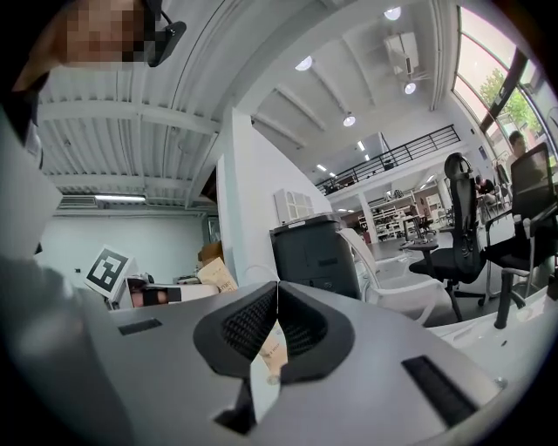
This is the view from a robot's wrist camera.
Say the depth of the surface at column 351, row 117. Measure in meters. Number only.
3.8

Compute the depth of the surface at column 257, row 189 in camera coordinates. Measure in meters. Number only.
1.1

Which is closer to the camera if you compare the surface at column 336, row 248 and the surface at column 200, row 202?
surface at column 336, row 248

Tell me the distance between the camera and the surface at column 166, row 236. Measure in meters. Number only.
2.9

